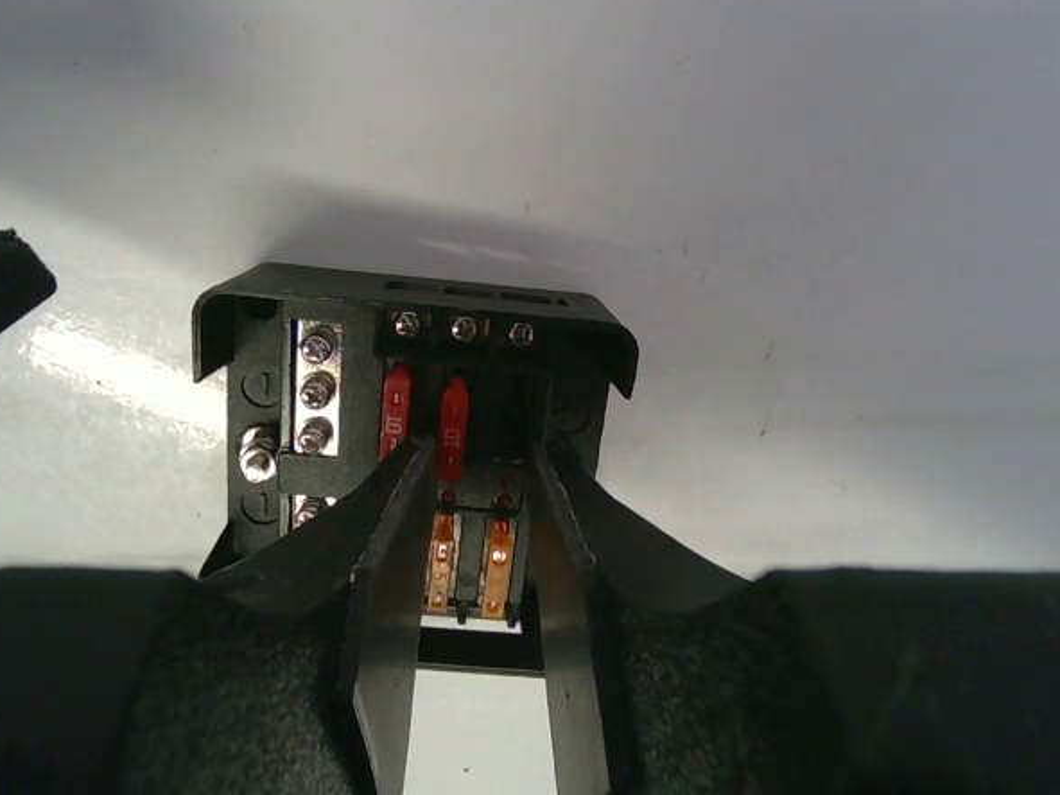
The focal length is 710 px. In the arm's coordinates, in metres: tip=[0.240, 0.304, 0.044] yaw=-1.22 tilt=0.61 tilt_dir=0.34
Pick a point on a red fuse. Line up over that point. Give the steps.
Red fuse: pixel (456, 401)
Spot straight below the gripper: (468, 452)
Offset right in the image ≈ -0.002 m
Offset up in the image ≈ 0.012 m
Image right, in the arm's axes = (cos(yaw), sin(yaw)) = (cos(-1.22), sin(-1.22)) = (0.344, -0.939)
Image up, in the arm's axes = (-sin(yaw), cos(yaw)) = (0.939, 0.344)
Move = offset right · image right + offset up · image up = -0.002 · (0.344, -0.939) + 0.012 · (0.939, 0.344) = (0.011, 0.006) m
Target = tip + move = (0.240, 0.304) + (0.011, 0.006) = (0.251, 0.310) m
Length of the move = √(0.011² + 0.006²) = 0.013 m
Lined up before moving (within 0.02 m)? 0.013 < 0.02, so yes
